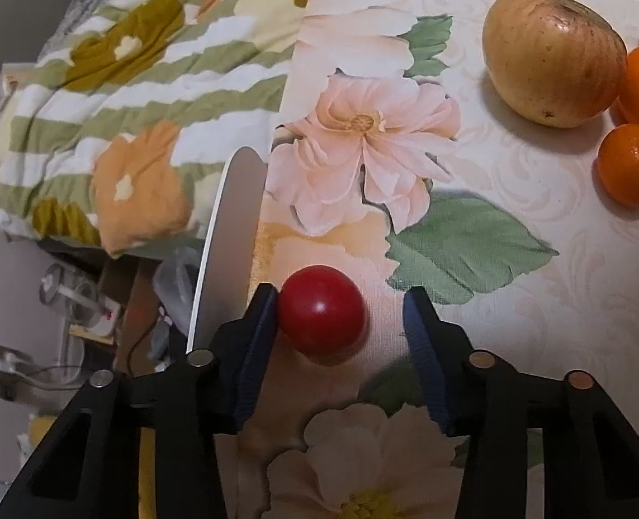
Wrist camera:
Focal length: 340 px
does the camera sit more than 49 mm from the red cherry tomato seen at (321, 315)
yes

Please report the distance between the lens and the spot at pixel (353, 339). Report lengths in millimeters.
116 mm

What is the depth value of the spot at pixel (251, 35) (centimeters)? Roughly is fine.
49 cm

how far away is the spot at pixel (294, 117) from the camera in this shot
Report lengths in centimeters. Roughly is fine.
17 cm

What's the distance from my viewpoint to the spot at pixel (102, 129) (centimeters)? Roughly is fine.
52 cm

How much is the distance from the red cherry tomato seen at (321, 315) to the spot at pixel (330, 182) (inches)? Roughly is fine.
3 in

